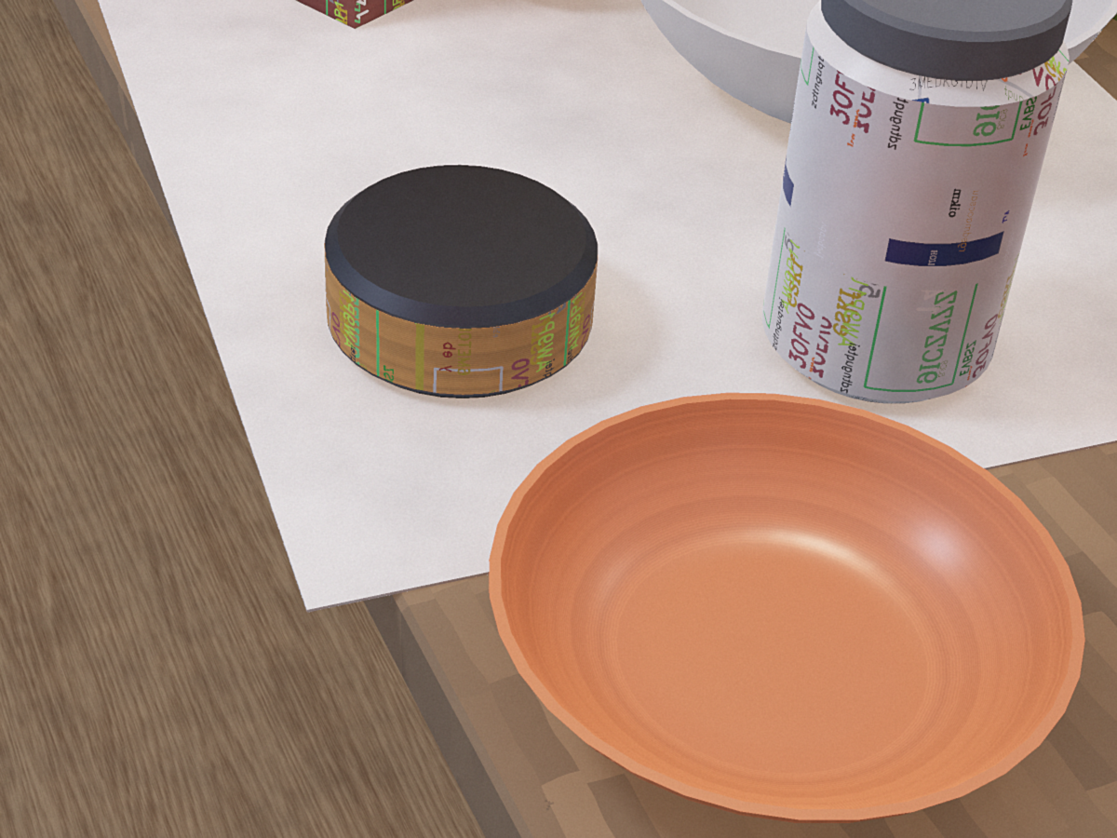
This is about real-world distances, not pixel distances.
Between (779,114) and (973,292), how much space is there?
0.152m

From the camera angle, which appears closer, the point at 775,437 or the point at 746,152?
the point at 775,437

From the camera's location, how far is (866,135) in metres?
0.523

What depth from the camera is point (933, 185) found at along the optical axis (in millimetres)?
526

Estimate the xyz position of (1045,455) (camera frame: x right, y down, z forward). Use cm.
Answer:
(14.8, 1.1, 57.0)

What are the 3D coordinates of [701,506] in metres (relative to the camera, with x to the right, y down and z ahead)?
(0.040, 0.025, 0.530)

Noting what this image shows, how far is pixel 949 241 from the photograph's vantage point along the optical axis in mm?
538

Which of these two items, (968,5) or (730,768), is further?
(968,5)

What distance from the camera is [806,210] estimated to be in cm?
55.4

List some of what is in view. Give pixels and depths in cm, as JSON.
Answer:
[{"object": "bowl", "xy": [786, 607], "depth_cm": 50.9}]

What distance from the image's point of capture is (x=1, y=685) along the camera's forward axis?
4.538 feet

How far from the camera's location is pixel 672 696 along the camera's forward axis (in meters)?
0.482

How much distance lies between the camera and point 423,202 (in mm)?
593

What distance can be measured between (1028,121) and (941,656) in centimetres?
15.0

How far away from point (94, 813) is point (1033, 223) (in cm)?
87.0

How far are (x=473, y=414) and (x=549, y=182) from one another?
0.432 feet

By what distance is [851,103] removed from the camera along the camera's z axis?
52.2cm

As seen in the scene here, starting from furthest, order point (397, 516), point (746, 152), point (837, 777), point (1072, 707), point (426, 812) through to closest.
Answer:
point (426, 812)
point (746, 152)
point (397, 516)
point (1072, 707)
point (837, 777)
